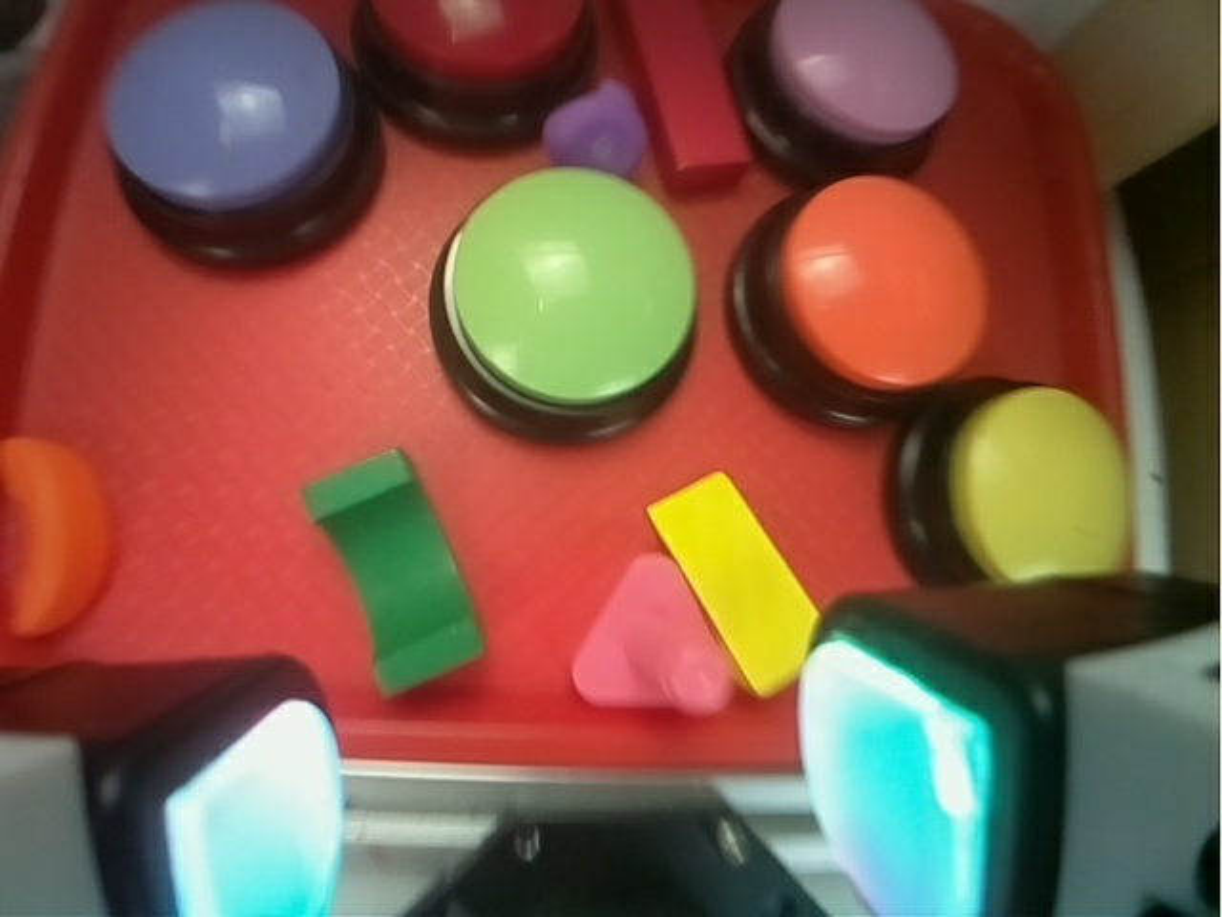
Query: Am I right that the green block is wider than 2 in? Write 1 for yes and 0 for no.
Result: 0
Query: Am I right that the green button @ (575, 276) is wider than 1.5 in? Write 1 for yes and 0 for no.
Result: 1
Query: how long is the green block
A rough figure will do. Reply in plain English.
Result: It's about 2 in long.
Query: How far from the camera would you say the green block is? A rough figure will do. Reply in plain English.
Result: Somewhere near 7 in.
